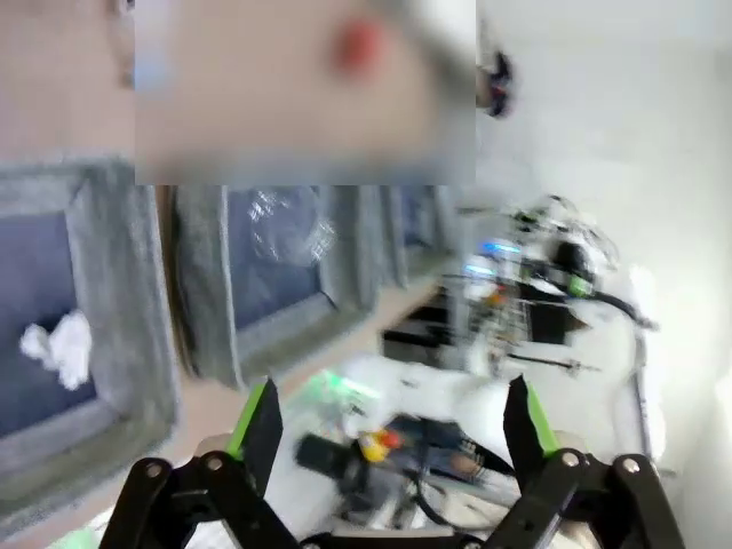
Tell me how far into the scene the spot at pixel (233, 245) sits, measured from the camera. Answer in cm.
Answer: Approx. 43.6 cm.
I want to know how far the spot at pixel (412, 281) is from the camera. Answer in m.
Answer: Approx. 0.730 m.
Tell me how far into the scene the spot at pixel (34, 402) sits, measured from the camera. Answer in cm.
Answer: Approx. 24.3 cm.
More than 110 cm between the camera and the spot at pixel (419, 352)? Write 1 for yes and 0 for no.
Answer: 1
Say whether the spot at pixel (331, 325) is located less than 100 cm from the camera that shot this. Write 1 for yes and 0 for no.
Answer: 1
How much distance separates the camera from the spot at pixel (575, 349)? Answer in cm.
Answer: Approx. 322.1 cm.
